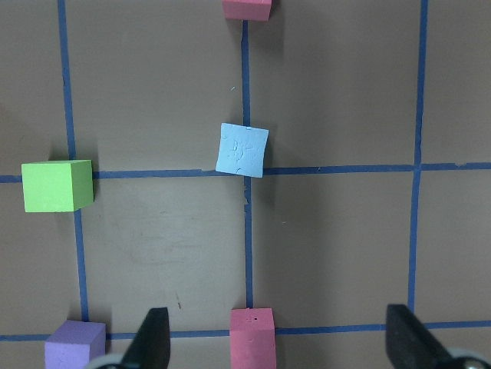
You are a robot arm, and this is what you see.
Say how the jaws should travel, in their own frame, to arrive at the pink cube seen at x=239, y=13. Answer in millimetres. No need to be exact. Format: JSON Positive means left and down and forward.

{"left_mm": 25, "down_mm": -241, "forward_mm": 320}

